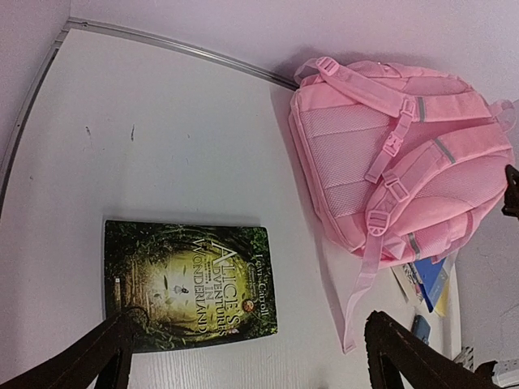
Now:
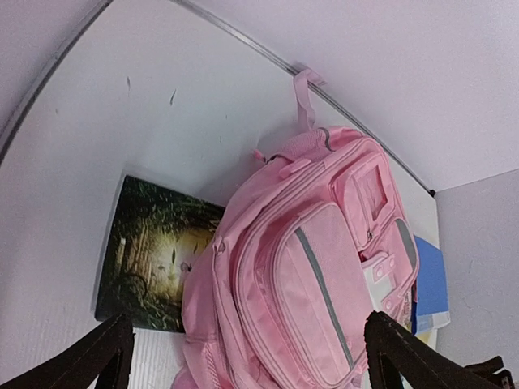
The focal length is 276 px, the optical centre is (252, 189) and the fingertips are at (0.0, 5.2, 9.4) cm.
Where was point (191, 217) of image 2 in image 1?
[174, 243]
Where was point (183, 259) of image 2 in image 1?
[175, 283]
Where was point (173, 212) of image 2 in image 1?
[156, 243]
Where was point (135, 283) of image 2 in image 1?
[137, 314]
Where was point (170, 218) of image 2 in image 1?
[155, 249]
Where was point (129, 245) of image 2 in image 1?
[123, 282]
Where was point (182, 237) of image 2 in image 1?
[170, 263]
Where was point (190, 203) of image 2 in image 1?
[170, 230]
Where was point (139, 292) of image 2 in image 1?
[143, 321]
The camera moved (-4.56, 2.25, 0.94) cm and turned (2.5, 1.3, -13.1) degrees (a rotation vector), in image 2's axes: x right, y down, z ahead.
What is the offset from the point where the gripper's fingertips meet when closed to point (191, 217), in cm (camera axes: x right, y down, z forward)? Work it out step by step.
In image 1: (174, 243)
Lens distortion: too large to triangulate
Depth by eye ~ 30.0 cm
Right of the camera = (x - centre x) * depth / focal length = (191 - 252) * 30.0 / 276 = -6.6 cm
Down from the camera = (y - centre y) * depth / focal length = (217 - 189) * 30.0 / 276 = 3.0 cm
Offset = (right, down, depth) - fingertips = (-6.6, 3.0, 30.0) - (0.0, 5.2, 9.4) = (-6.6, -2.2, 20.6) cm
If I closed now, would that point be between the fingertips? no
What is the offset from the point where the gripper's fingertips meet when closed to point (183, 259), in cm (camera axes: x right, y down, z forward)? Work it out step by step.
In image 1: (175, 283)
Lens distortion: too large to triangulate
Depth by eye ~ 28.2 cm
Right of the camera ~ -7.4 cm
Down from the camera ~ 7.5 cm
Offset = (right, down, depth) - fingertips = (-7.4, 7.5, 28.2) - (0.0, 5.2, 9.4) = (-7.4, 2.3, 18.8) cm
If I closed now, would that point be between the fingertips? no
